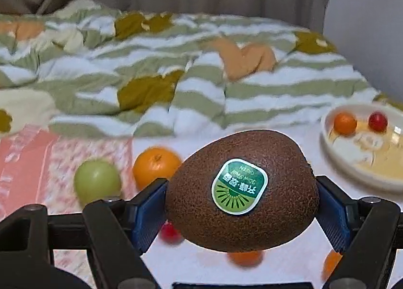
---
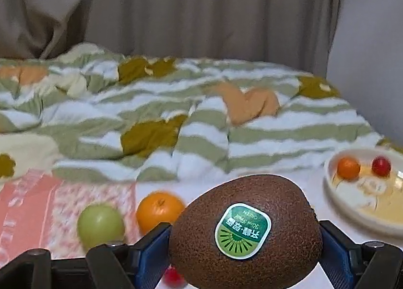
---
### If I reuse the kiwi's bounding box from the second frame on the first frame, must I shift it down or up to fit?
Up

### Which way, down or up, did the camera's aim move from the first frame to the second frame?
Up

